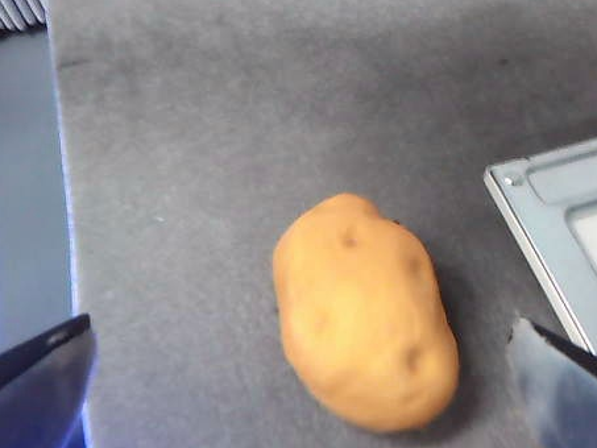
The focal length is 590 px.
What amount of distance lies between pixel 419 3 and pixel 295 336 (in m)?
0.23

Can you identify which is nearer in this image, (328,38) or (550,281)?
(550,281)

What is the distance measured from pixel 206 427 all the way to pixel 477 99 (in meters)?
0.21

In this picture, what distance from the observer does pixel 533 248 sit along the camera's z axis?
0.759 feet

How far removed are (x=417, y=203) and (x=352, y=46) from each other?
11.0cm

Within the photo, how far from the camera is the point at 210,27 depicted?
0.36 meters

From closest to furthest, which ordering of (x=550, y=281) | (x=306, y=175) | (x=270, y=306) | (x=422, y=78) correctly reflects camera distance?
1. (x=550, y=281)
2. (x=270, y=306)
3. (x=306, y=175)
4. (x=422, y=78)

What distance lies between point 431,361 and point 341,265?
45 mm

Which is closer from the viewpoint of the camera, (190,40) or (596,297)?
(596,297)

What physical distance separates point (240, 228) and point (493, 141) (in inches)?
5.40

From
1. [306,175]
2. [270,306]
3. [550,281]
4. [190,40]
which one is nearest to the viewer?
[550,281]

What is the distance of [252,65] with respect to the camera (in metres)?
0.34

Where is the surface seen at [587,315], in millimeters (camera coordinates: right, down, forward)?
(104, 33, 215)

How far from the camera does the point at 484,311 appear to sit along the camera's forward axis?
262 millimetres

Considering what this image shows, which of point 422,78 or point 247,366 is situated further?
point 422,78

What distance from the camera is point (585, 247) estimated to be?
232mm

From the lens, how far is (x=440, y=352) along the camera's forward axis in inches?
8.21

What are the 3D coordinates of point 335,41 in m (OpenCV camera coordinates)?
(0.022, -0.107, 0.345)

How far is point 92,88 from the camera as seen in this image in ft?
1.11

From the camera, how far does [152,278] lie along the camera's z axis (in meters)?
0.28

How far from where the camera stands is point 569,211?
9.43 inches

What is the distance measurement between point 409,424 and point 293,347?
0.05 metres

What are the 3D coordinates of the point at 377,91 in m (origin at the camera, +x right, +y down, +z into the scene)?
(0.043, -0.073, 0.325)
